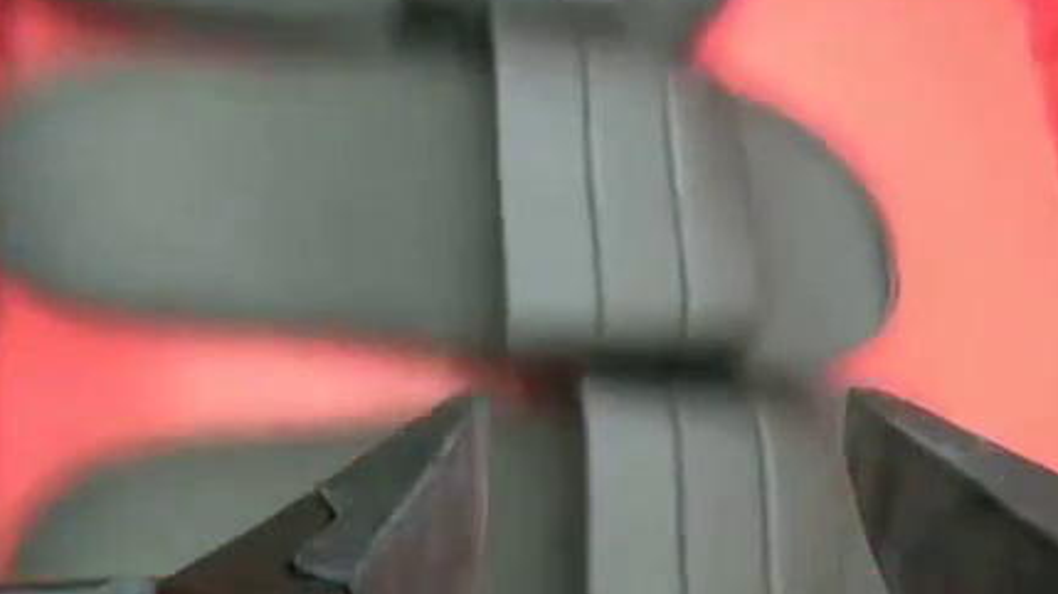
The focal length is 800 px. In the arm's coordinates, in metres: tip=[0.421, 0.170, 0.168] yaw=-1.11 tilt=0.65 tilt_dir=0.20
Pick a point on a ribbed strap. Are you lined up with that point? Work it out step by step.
Ribbed strap: pixel (652, 321)
Spot straight below the gripper: (540, 466)
Gap right in the picture: about 0.026 m
Gap up in the picture: about 0.039 m
Picture right, in the arm's axes = (cos(yaw), sin(yaw)) = (cos(-1.11), sin(-1.11)) = (0.445, -0.896)
Picture up, in the arm's axes = (-sin(yaw), cos(yaw)) = (0.896, 0.445)
Move = gap right * picture right + gap up * picture up = 0.026 * (0.445, -0.896) + 0.039 * (0.896, 0.445) = (0.047, -0.006) m
New position = tip + move = (0.421, 0.170) + (0.047, -0.006) = (0.468, 0.164) m
Distance to move = sqrt(0.047^2 + (-0.006)^2) = 0.047 m
Lined up (within 0.02 m)? 0.047 >= 0.02, so no
